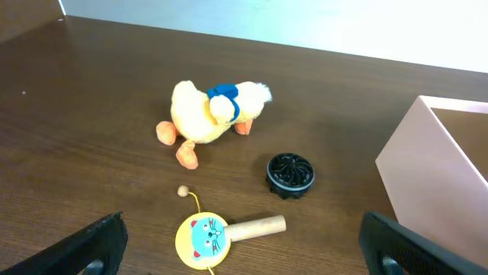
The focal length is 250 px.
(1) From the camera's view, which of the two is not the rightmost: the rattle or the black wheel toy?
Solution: The rattle
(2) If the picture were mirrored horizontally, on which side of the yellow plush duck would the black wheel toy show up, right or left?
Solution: Left
